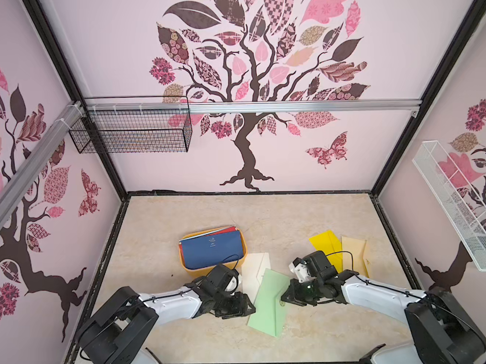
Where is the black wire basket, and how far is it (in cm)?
(91, 134), 100.0 cm
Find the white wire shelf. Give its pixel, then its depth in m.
(457, 204), 0.823 m
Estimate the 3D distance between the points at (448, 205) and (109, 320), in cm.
98.1
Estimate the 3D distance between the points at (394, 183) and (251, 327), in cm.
87.2
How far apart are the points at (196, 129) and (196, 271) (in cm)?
55.6
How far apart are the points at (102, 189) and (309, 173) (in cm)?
90.1
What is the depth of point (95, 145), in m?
1.031
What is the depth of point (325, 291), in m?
0.684
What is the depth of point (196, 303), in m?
0.626
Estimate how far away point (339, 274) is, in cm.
68.9
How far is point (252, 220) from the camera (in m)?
1.140
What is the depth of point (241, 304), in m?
0.778
